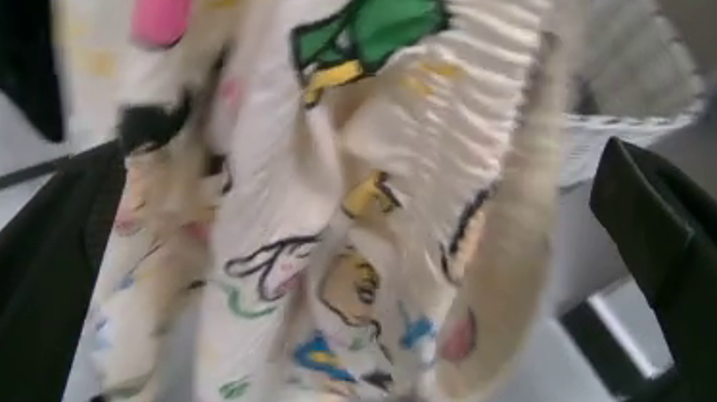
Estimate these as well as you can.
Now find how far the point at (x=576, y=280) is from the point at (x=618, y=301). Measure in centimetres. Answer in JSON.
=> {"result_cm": 15.5}
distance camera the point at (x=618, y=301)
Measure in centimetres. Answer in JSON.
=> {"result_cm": 95.1}
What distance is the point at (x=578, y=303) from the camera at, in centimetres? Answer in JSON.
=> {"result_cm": 107.5}
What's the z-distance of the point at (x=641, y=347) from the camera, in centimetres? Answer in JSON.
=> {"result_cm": 93.8}
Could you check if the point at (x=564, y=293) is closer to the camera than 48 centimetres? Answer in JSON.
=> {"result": false}
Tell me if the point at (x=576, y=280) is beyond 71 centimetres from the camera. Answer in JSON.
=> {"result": true}
